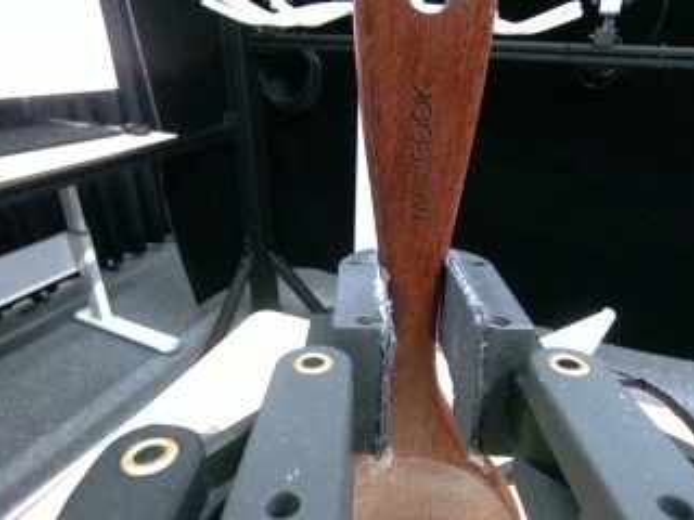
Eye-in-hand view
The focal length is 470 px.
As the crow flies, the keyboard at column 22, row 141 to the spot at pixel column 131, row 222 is 1.11 m.
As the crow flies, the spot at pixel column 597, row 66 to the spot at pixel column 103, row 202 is 2.10 m.
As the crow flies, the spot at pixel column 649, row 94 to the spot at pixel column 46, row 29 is 1.78 m.
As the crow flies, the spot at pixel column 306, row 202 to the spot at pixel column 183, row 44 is 0.57 m.
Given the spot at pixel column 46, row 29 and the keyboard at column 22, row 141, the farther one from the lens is the spot at pixel column 46, row 29.
